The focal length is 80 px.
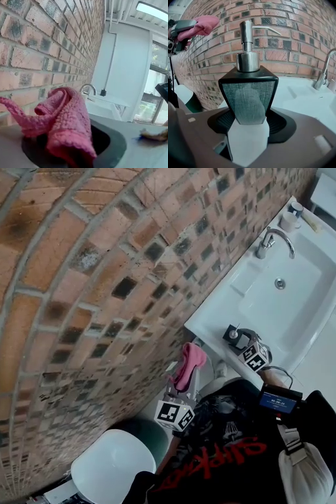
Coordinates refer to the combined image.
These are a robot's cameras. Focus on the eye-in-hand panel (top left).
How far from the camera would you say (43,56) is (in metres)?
0.233

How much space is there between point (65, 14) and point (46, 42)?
162 mm

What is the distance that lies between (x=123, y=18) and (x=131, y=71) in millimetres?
1327

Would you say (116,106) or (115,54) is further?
(115,54)

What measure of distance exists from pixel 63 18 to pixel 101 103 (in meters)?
1.016

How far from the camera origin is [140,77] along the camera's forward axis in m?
1.729

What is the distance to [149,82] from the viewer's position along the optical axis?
6.310 ft

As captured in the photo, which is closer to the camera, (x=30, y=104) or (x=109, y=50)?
(x=30, y=104)

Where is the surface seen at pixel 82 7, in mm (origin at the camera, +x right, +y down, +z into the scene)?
(-1, -463, 342)

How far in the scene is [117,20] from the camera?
57.41 inches

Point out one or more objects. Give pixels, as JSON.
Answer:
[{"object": "pink cloth", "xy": [63, 124]}]

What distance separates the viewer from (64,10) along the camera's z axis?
0.223 m

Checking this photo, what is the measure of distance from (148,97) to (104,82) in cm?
146.5

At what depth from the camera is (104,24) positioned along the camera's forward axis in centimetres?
158.6

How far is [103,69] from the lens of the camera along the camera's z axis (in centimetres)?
190.0

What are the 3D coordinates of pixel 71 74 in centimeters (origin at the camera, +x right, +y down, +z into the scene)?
(-8.7, -6.5, 54.0)

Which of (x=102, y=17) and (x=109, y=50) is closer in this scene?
(x=102, y=17)

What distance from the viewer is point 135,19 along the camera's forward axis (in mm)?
1429
